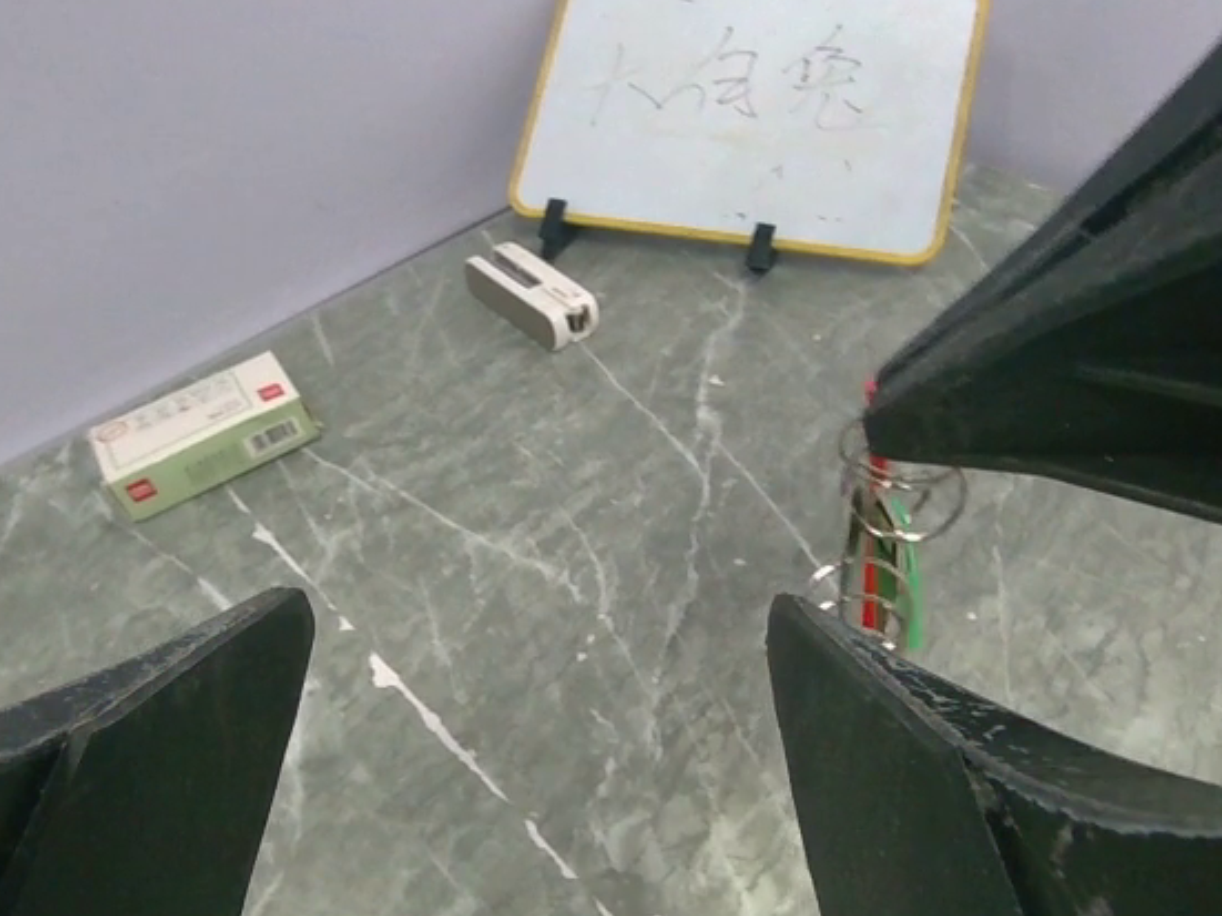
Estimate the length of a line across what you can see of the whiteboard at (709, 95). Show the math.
Actual span ≈ 29.7 cm
Endpoints: (541, 76), (966, 125)
Apparent span = sqrt((966 - 541)^2 + (125 - 76)^2) = 428 px
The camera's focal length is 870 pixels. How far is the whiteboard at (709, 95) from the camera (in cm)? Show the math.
Distance = focal length * actual span / apparent span = 870 * 29.7 / 428 = 60.4 cm
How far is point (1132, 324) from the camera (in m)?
0.11
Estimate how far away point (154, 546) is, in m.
0.47
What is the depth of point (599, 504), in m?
0.46
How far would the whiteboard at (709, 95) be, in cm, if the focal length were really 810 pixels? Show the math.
Distance = focal length * actual span / apparent span = 810 * 29.7 / 428 = 56.2 cm
